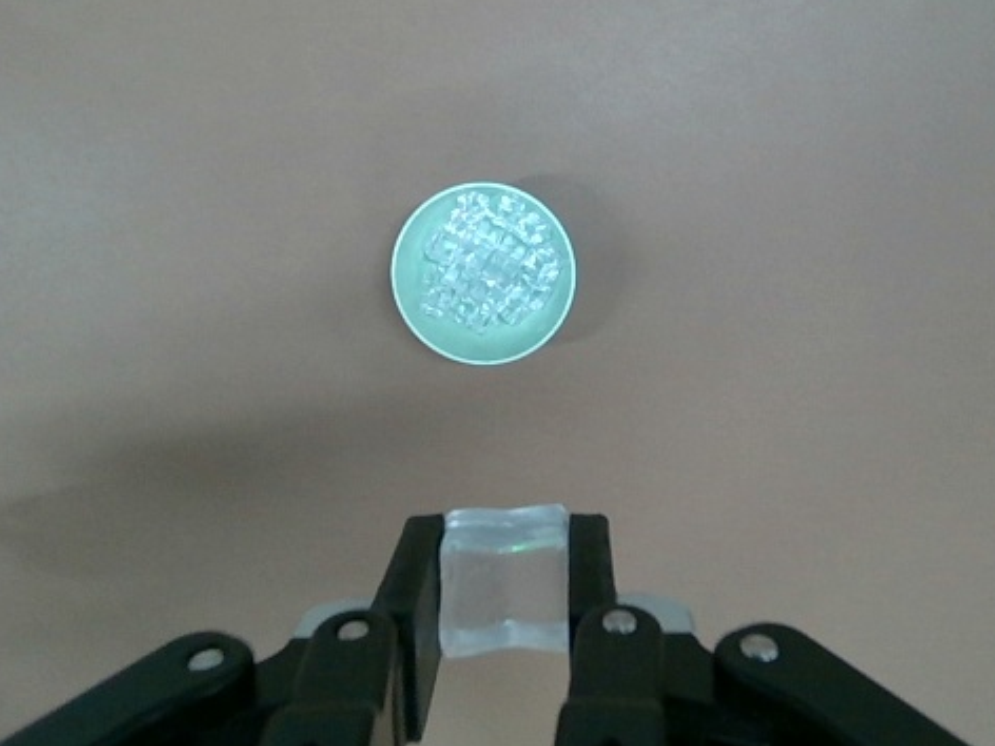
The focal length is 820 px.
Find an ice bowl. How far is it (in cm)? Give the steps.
Location: (490, 275)
Opposite edges: (391, 275), (576, 275)
Size in the image = 576 - 391 = 185 px
Physical size ~ 13.7 cm
Distance = focal length * physical size / size in the image = 820 * 13.7 / 185 = 60.7 cm
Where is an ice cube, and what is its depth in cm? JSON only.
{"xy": [502, 580], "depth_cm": 15.1}
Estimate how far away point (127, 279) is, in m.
0.652
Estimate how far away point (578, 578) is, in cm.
13.2
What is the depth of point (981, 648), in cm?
68.4
